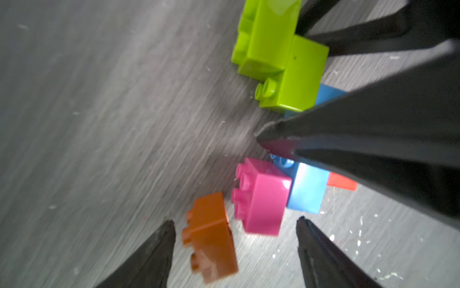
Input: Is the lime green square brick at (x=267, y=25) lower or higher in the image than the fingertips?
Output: higher
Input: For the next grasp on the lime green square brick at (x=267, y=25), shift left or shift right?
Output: right
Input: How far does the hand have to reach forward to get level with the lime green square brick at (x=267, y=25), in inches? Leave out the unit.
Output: 1.0
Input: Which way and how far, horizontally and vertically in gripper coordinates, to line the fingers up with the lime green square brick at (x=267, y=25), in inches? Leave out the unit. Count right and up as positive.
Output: (0.6, 3.9)
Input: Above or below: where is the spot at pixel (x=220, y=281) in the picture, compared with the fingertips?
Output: below
